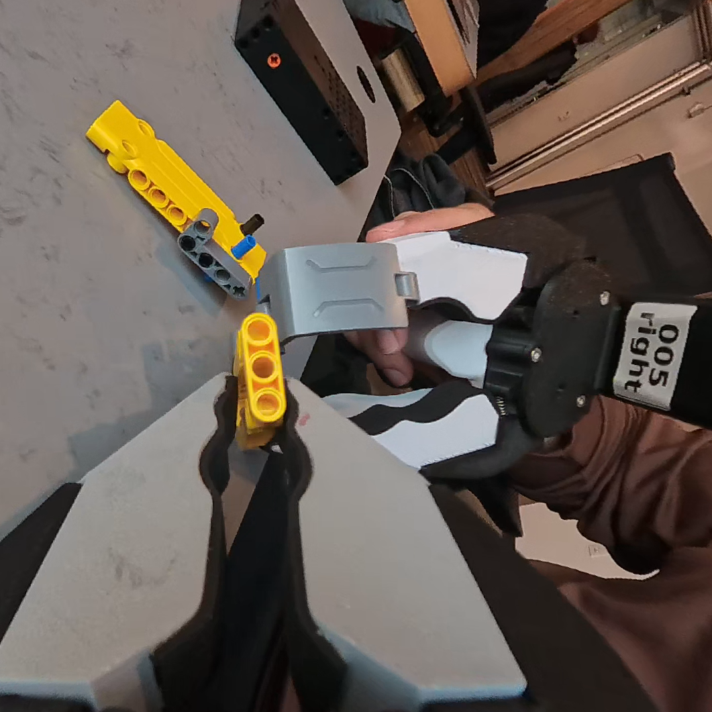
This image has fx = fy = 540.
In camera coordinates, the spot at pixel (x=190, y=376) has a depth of 17.5 centimeters.
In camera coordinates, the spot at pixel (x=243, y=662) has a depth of 27.0 centimeters.
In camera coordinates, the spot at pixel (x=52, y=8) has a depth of 18.2 centimeters.
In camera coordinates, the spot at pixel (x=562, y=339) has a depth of 23.8 centimeters.
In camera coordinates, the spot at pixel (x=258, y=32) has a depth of 30.8 centimeters.
